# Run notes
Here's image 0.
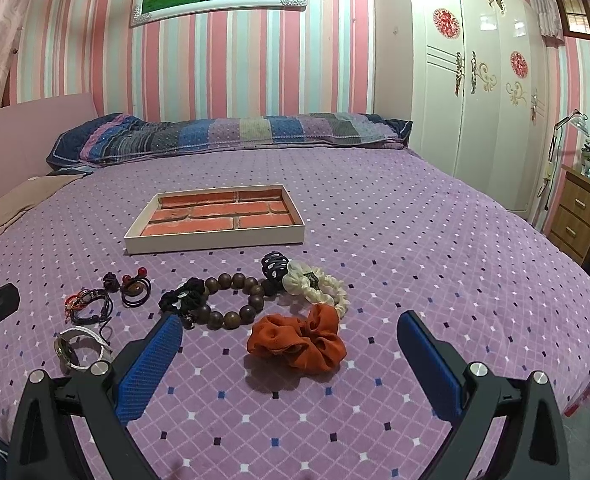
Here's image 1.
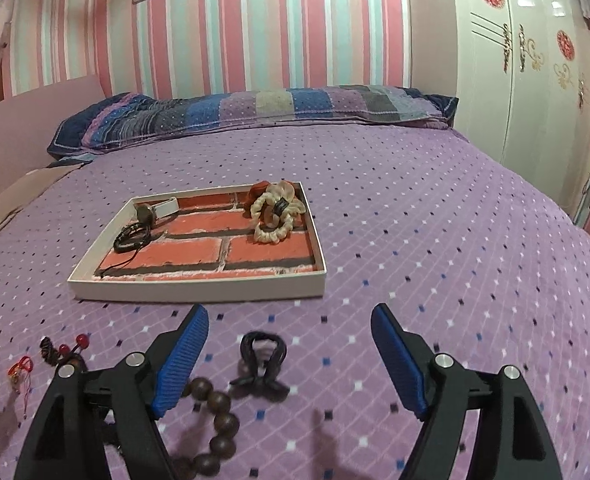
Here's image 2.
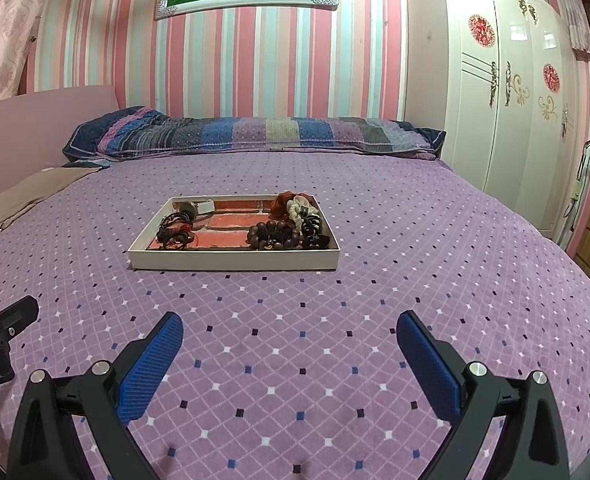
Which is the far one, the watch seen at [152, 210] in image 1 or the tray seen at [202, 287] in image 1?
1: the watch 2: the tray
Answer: 1
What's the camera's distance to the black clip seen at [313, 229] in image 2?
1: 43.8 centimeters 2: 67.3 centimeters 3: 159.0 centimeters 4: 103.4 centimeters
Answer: 1
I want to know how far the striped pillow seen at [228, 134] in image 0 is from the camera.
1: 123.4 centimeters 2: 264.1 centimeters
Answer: 1
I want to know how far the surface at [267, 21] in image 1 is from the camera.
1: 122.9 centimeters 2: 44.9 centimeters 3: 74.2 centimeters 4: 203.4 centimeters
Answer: 1
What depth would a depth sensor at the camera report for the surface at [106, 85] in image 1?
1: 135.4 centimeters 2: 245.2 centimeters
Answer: 1
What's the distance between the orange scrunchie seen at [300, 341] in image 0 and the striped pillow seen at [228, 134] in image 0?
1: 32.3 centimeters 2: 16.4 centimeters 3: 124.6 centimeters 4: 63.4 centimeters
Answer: 3
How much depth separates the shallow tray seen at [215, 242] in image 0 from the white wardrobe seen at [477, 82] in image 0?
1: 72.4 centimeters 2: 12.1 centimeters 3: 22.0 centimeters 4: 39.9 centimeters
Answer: 1
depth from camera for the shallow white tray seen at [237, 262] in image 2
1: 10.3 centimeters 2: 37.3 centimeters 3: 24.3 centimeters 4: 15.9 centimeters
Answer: 2
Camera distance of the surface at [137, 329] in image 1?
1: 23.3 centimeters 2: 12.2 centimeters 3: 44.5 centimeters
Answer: 1
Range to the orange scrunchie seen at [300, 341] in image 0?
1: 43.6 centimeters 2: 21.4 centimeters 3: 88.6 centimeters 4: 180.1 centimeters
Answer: 2
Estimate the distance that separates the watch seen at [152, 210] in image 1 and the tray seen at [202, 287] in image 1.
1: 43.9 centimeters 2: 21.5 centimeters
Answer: 2
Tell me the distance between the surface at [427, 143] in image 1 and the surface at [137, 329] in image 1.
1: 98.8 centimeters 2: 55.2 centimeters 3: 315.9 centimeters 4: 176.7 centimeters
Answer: 1
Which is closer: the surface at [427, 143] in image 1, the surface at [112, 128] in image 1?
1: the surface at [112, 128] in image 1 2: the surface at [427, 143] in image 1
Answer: 2
